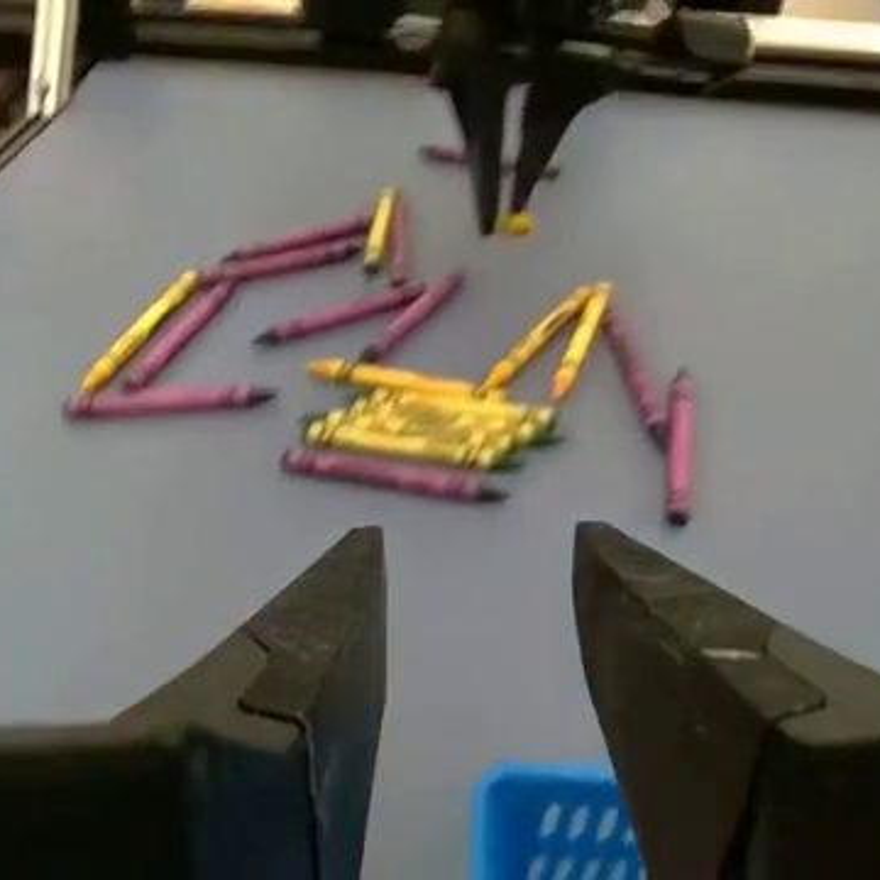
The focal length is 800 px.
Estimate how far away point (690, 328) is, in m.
0.39
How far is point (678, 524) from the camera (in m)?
0.31
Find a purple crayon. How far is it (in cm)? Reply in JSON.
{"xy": [309, 463], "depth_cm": 32.0}
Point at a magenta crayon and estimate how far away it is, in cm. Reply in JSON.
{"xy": [167, 345], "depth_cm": 36.7}
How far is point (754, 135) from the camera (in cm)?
55.1
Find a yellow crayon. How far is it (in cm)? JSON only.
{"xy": [184, 289], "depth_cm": 39.9}
